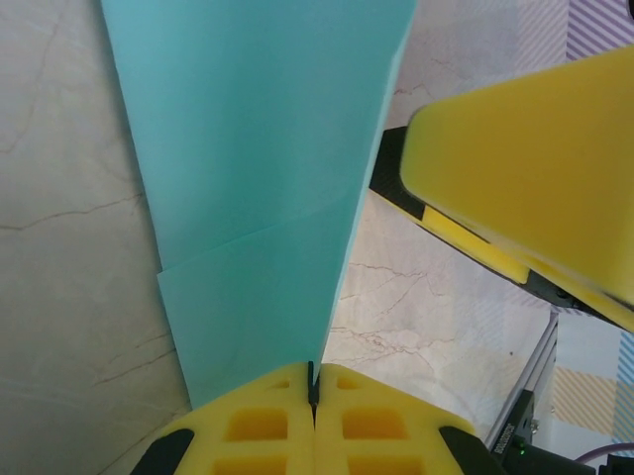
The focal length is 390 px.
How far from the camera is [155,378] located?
0.082 metres

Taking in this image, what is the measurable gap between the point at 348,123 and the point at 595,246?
0.158ft

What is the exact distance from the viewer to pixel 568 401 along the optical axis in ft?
1.920

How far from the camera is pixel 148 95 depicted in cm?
7.3

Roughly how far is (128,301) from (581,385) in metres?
0.692

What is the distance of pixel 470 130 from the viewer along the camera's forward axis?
2.39 inches

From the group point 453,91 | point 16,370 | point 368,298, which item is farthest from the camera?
point 453,91

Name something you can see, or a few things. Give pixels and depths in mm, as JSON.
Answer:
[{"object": "paper plane", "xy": [257, 178], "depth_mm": 82}]

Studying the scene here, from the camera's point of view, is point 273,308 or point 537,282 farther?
point 537,282

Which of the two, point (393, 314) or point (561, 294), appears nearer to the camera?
point (561, 294)

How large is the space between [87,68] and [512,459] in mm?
390

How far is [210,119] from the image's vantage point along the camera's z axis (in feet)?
0.255

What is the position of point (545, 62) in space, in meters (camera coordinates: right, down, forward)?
(0.225, -0.169, 0.370)

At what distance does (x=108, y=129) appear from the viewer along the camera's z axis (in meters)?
0.071

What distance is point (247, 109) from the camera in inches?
3.07

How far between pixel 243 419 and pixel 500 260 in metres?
0.086

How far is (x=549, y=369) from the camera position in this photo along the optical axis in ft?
1.743

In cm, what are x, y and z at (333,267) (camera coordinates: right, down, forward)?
(0.5, 0.6, 8.6)
